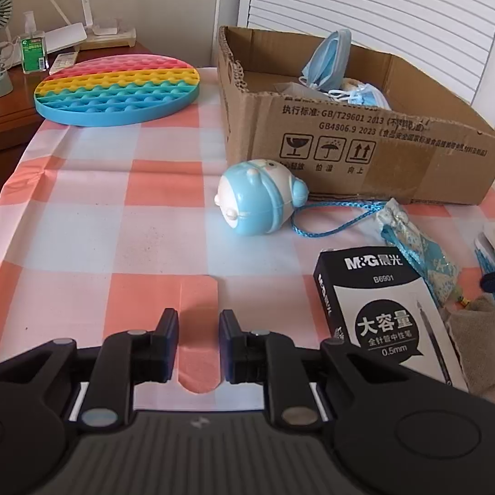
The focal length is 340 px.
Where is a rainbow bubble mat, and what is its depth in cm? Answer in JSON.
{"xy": [119, 87], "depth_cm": 34.0}
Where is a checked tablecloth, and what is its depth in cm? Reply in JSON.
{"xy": [121, 222], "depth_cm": 21.8}
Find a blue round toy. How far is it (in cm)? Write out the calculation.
Location: (258, 199)
Endpoints: (227, 224), (286, 167)
Size in the image = sqrt((286 - 227)^2 + (224 - 167)^2) = 82 px
Real size: about 4.9 cm
Depth = focal length * real size / size in the image = 340 * 4.9 / 82 = 20.3 cm
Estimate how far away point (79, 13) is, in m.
0.701
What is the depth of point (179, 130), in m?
0.304
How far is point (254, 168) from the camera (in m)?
0.190
